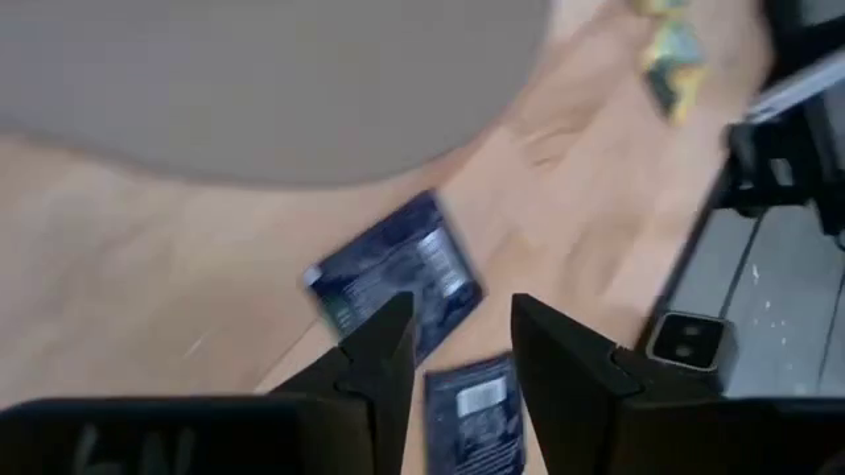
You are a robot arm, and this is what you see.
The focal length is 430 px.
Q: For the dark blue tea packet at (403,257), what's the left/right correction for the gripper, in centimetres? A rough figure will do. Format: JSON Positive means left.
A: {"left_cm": 2}
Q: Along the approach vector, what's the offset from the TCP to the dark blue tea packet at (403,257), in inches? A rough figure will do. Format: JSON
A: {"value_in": 3}
